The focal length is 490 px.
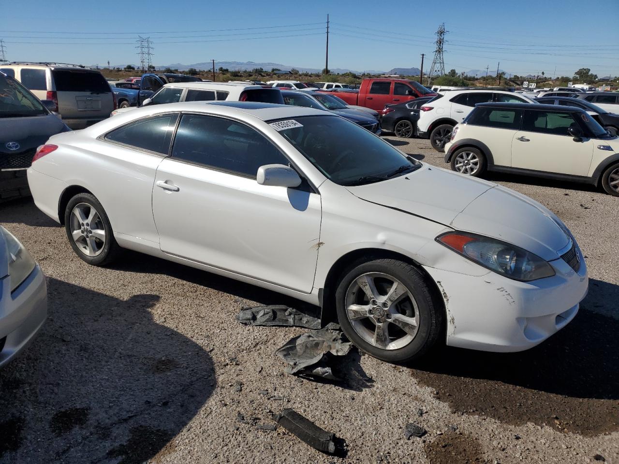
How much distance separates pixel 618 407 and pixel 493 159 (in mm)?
7194

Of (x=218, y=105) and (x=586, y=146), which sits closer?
(x=218, y=105)

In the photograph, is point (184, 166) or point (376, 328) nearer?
point (376, 328)

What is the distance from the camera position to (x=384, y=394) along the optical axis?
309cm

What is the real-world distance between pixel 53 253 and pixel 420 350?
4.02 metres

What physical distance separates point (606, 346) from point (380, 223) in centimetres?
200

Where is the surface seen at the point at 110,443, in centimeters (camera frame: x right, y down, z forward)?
(-105, 112, 260)

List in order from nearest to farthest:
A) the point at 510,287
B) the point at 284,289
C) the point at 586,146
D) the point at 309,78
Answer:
the point at 510,287 < the point at 284,289 < the point at 586,146 < the point at 309,78

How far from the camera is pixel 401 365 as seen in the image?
11.1 ft

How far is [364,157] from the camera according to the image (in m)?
4.14

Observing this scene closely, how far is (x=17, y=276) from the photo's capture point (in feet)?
9.98

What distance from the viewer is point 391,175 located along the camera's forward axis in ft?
13.0

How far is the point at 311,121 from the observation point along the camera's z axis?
427cm

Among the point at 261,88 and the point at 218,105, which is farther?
the point at 261,88

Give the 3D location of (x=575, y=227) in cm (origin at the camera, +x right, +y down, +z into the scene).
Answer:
(364, -6, 673)

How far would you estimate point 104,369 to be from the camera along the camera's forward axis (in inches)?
127

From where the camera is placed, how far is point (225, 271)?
155 inches

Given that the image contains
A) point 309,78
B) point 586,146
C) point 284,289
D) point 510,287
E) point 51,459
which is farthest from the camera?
point 309,78

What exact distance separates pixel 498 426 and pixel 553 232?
1.47 meters

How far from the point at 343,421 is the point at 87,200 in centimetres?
323

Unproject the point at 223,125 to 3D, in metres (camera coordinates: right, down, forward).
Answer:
(-0.71, -0.88, 4.09)

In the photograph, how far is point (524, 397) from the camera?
3086 mm

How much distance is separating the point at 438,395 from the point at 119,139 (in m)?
3.50
